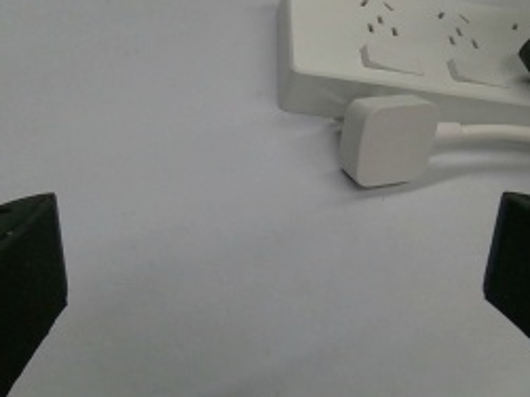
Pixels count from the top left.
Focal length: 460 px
In pixel coordinates where y counts downward from the top row, which of the plug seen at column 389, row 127 or the power strip has the smaller y value? The power strip.
If you cut the picture in two and binned the half with the plug, which half, left or right, did you bin? Right.
